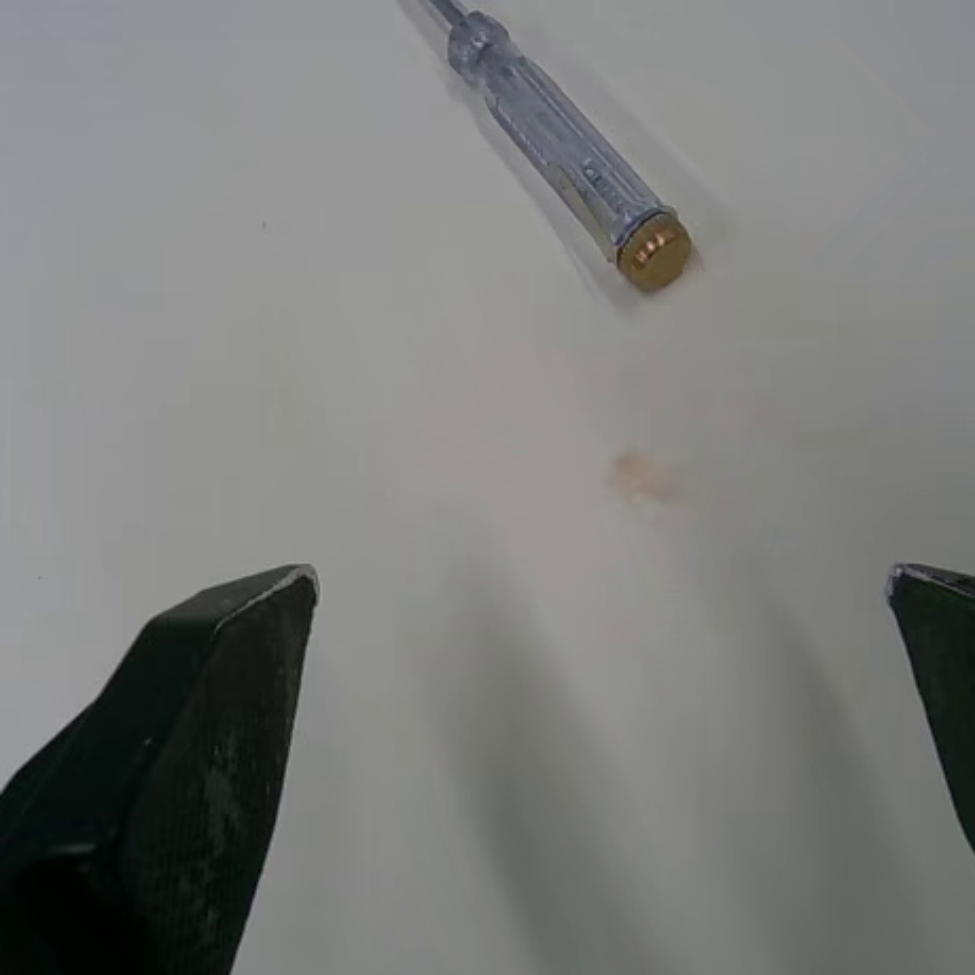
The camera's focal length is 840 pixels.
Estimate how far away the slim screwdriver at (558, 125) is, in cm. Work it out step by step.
Actual span ≈ 1.4 cm
Endpoints: (525, 156), (578, 108)
Apparent span = √((578 − 525)² + (156 − 108)²) = 72 px
Distance from the camera = focal length × actual span / apparent span = 840 × 1.4 / 72 = 16.3 cm
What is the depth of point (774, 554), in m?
0.13
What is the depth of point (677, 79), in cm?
15.9
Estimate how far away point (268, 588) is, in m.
0.09
